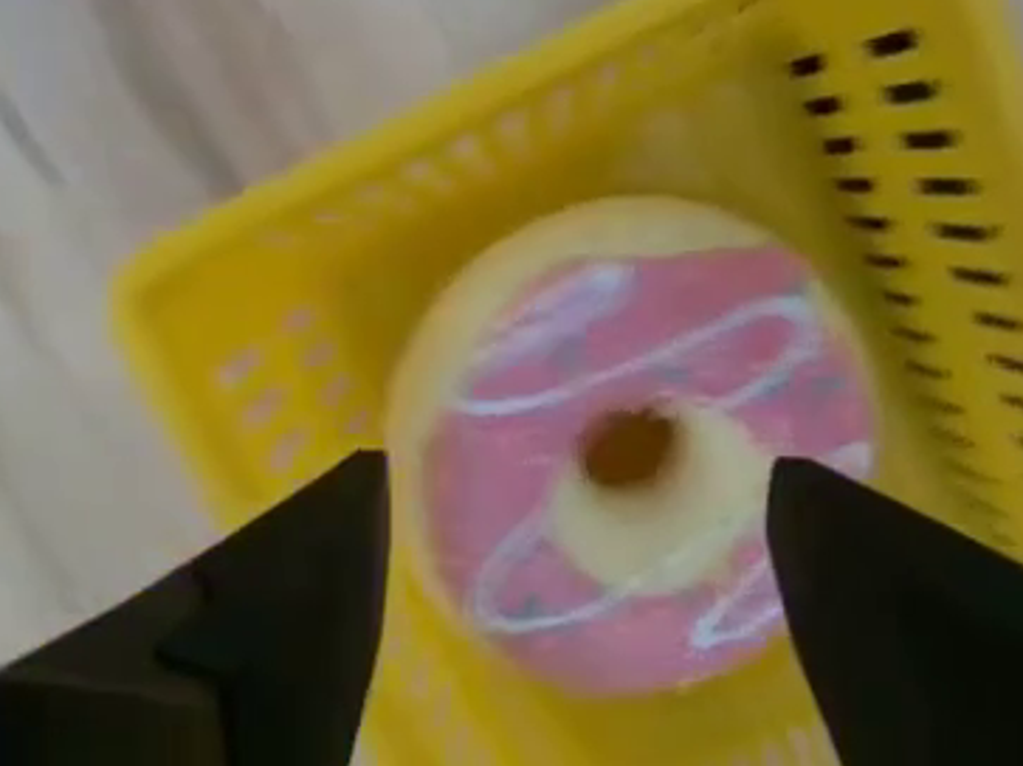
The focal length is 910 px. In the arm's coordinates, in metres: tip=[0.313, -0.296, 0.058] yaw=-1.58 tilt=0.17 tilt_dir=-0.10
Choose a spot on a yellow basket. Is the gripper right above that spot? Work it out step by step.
Yellow basket: at (793, 91)
Spot straight below the gripper: (563, 422)
Error right in the image ≈ 0.041 m
Error up in the image ≈ 0.050 m
Image right, in the arm's axes = (cos(yaw), sin(yaw)) = (cos(-1.58), sin(-1.58)) = (-0.009, -1.000)
Image up, in the arm's axes = (-sin(yaw), cos(yaw)) = (1.000, -0.009)
Move = error right × image right + error up × image up = 0.041 × (-0.009, -1.000) + 0.050 × (1.000, -0.009) = (0.050, -0.041) m
New position = tip + move = (0.313, -0.296) + (0.050, -0.041) = (0.363, -0.337) m
Length of the move = √(0.050² + (-0.041)²) = 0.065 m
Lined up (within 0.02 m)? 0.065 ≥ 0.02, so no
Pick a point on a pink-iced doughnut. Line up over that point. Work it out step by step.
Pink-iced doughnut: at (638, 308)
Spot straight below the gripper: (563, 422)
Error right in the image ≈ 0.011 m
Error up in the image ≈ 0.017 m
Image right, in the arm's axes = (cos(yaw), sin(yaw)) = (cos(-1.58), sin(-1.58)) = (-0.009, -1.000)
Image up, in the arm's axes = (-sin(yaw), cos(yaw)) = (1.000, -0.009)
Move = error right × image right + error up × image up = 0.011 × (-0.009, -1.000) + 0.017 × (1.000, -0.009) = (0.017, -0.011) m
New position = tip + move = (0.313, -0.296) + (0.017, -0.011) = (0.330, -0.307) m
Length of the move = √(0.017² + (-0.011)²) = 0.02025 m
Lined up to begin with (within 0.02 m)? 0.02025 ≥ 0.02, so no
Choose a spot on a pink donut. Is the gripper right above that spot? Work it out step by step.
Pink donut: at (700, 330)
Spot straight below the gripper: (563, 422)
Error right in the image ≈ 0.021 m
Error up in the image ≈ 0.013 m
Image right, in the arm's axes = (cos(yaw), sin(yaw)) = (cos(-1.58), sin(-1.58)) = (-0.009, -1.000)
Image up, in the arm's axes = (-sin(yaw), cos(yaw)) = (1.000, -0.009)
Move = error right × image right + error up × image up = 0.021 × (-0.009, -1.000) + 0.013 × (1.000, -0.009) = (0.013, -0.021) m
New position = tip + move = (0.313, -0.296) + (0.013, -0.021) = (0.326, -0.317) m
Length of the move = √(0.013² + (-0.021)²) = 0.025 m
Lined up (within 0.02 m)? 0.025 ≥ 0.02, so no
